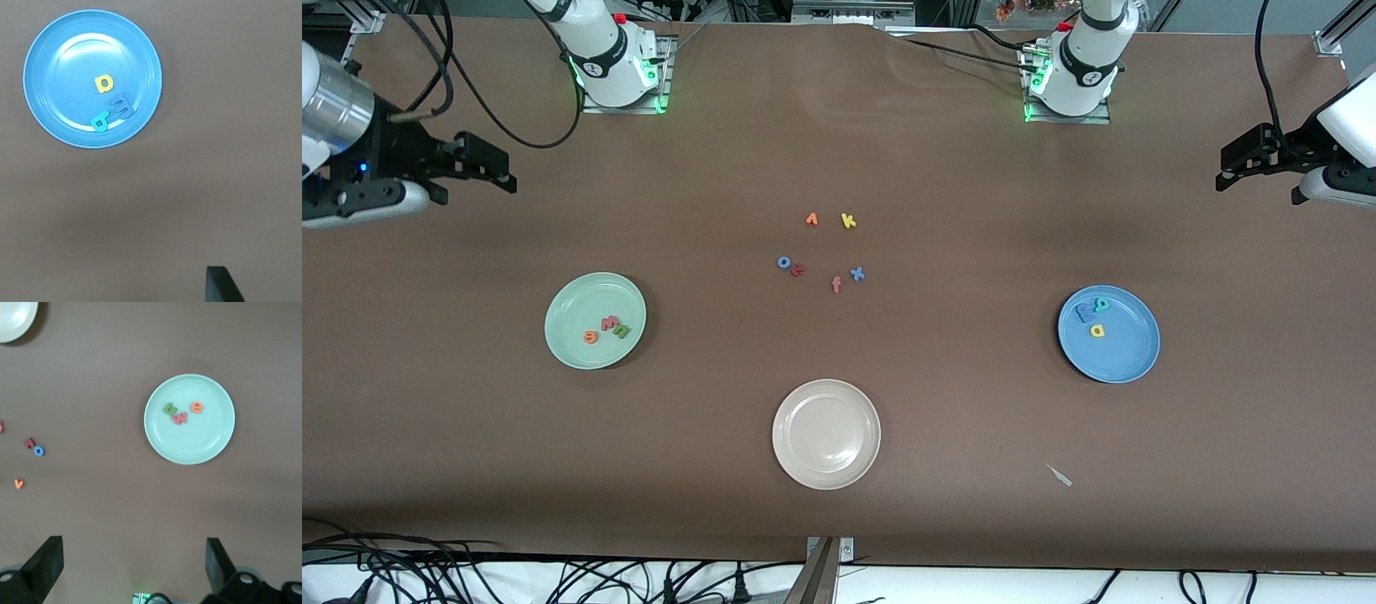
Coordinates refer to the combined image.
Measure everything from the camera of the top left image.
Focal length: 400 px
The breadth of the blue plate near column 68, row 71 is about 19.9 cm.
